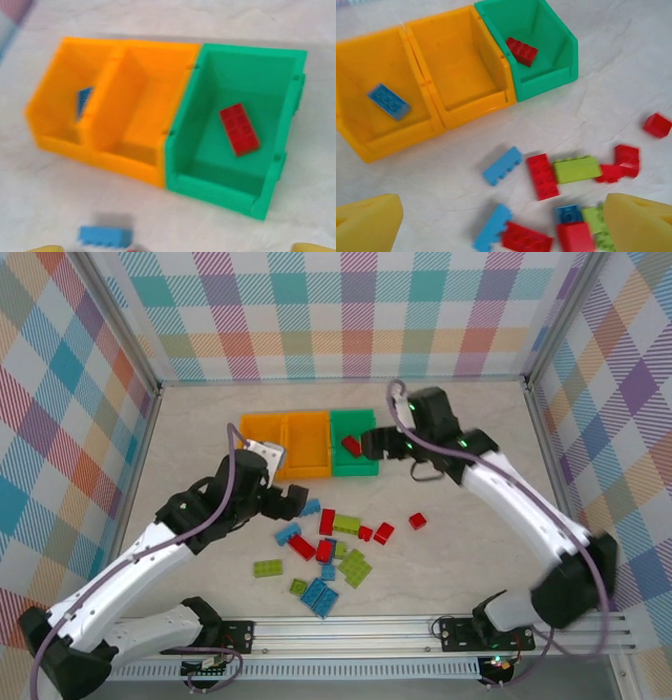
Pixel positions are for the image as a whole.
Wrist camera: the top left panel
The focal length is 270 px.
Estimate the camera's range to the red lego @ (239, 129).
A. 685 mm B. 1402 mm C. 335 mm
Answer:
C. 335 mm
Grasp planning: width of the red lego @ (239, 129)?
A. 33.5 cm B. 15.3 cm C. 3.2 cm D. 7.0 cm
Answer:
C. 3.2 cm
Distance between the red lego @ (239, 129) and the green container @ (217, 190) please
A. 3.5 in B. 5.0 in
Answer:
A. 3.5 in
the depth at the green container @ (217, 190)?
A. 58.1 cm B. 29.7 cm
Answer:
B. 29.7 cm
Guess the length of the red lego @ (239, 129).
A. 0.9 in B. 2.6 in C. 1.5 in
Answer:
B. 2.6 in
